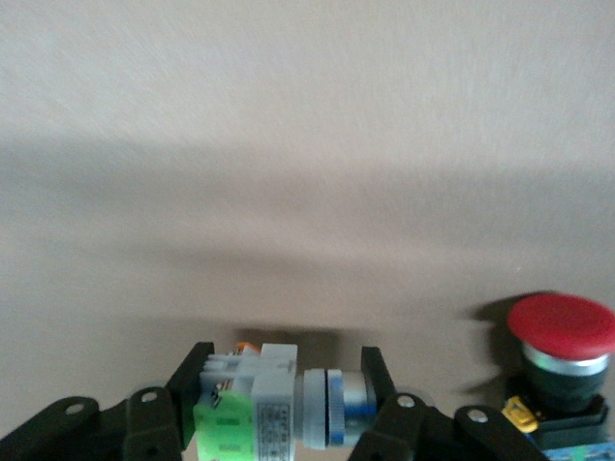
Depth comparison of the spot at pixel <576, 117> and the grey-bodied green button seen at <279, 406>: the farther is the spot at pixel <576, 117>.
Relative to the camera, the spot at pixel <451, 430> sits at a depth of 10.6 cm.
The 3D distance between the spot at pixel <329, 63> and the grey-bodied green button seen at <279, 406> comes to 12.3 cm.
